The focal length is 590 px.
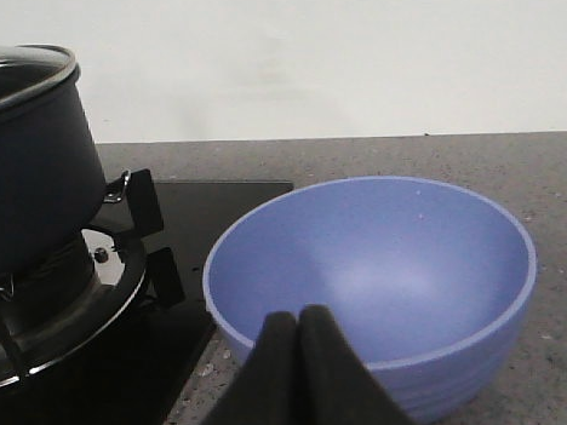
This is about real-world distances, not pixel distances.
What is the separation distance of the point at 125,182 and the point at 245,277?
0.144 metres

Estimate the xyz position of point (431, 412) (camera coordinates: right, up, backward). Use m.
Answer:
(0.059, -0.079, -0.238)

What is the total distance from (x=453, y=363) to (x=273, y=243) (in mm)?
134

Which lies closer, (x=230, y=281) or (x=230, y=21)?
(x=230, y=281)

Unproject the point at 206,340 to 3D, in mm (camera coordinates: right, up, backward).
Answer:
(-45, -74, -349)

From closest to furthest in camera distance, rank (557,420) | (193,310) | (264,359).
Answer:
(264,359) → (557,420) → (193,310)

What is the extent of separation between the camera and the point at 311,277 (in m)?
0.335

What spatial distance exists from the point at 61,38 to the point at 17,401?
1.369 feet

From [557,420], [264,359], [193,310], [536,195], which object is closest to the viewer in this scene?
[264,359]

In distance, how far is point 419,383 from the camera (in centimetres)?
22.1

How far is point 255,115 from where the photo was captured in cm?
60.9

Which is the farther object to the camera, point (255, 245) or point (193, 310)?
point (193, 310)

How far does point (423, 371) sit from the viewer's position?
0.215 metres

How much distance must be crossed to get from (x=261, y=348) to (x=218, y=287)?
190mm

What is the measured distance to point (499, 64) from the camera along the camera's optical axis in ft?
1.697

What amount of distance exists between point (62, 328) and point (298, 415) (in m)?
0.305

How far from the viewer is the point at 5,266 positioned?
0.317 meters

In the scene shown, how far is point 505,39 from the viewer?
1.656ft

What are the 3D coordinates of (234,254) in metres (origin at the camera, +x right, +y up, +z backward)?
(-0.025, -0.022, -0.307)

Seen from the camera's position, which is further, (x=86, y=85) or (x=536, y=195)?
(x=86, y=85)

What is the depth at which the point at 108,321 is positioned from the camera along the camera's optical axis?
1.201ft

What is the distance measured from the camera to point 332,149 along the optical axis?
1.857 ft

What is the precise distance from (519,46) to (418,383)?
0.384 m
